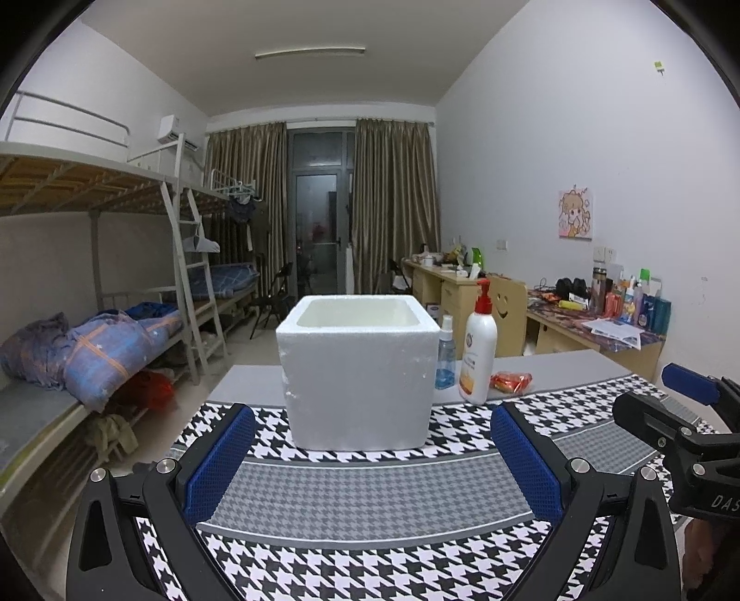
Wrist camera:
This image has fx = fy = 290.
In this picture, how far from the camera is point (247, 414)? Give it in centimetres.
10 centimeters.
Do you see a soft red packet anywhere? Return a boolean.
True
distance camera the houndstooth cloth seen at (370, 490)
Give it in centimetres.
27 centimeters.
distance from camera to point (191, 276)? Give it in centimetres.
289 centimeters.
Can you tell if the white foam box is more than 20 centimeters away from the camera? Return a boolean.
True
